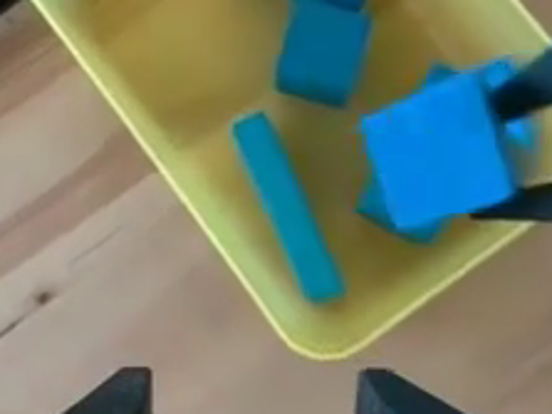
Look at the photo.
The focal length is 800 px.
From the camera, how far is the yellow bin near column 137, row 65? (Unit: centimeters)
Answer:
33 cm
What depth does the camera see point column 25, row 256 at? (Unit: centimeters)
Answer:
32 cm
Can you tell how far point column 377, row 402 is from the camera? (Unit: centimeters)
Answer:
10 cm
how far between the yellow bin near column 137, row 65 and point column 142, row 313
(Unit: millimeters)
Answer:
102 mm
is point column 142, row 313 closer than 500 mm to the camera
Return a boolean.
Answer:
true
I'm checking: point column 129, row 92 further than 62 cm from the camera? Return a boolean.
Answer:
false
